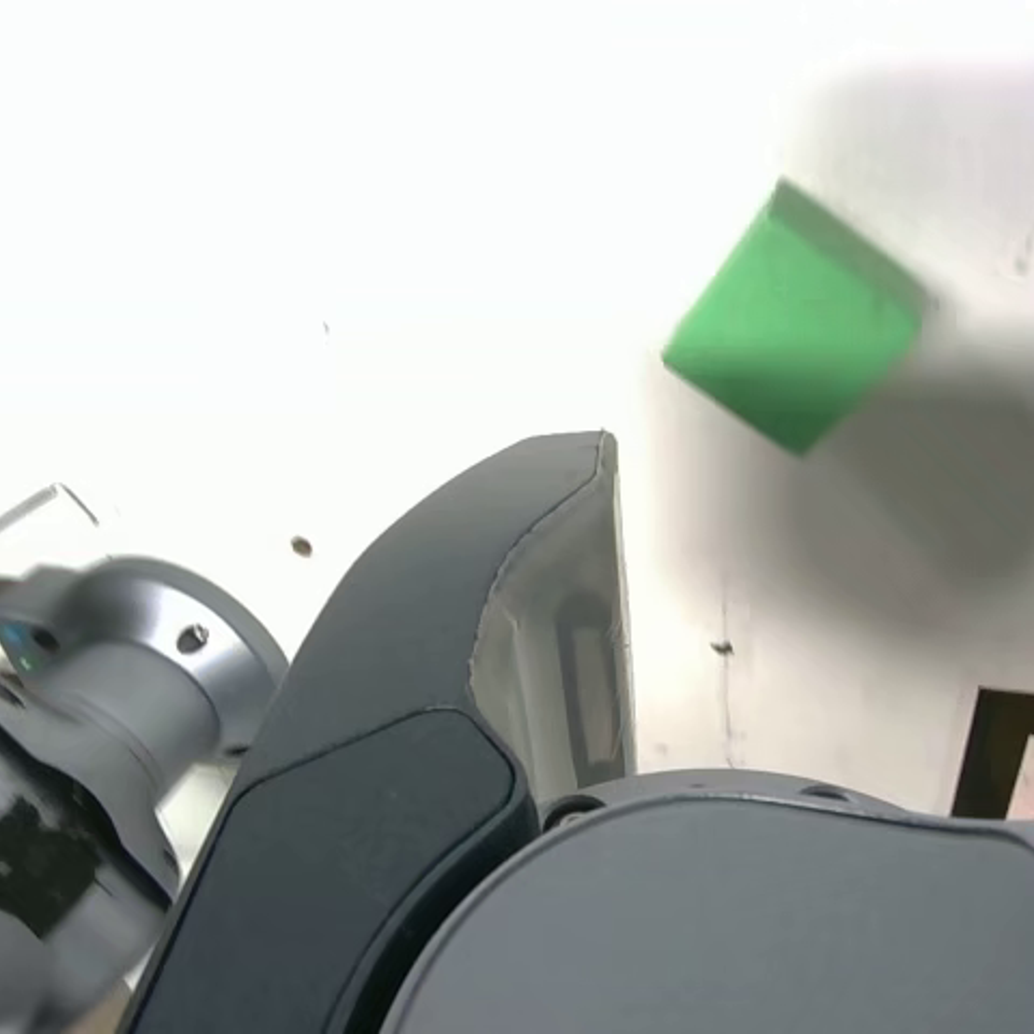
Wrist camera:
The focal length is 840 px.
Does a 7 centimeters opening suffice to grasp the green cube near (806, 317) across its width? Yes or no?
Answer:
yes
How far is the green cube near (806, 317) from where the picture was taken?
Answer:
Roughly 17.5 centimeters.
